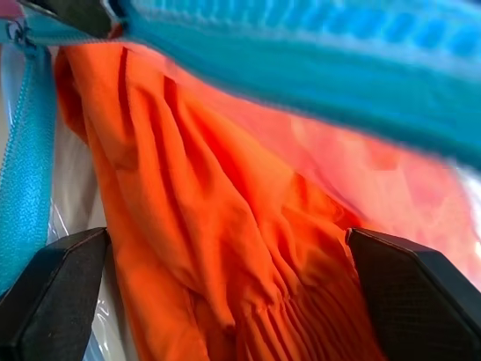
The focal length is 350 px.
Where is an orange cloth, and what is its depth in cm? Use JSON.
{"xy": [247, 314], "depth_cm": 8.7}
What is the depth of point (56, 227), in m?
0.103
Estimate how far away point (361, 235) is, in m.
0.089
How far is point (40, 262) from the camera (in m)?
0.071
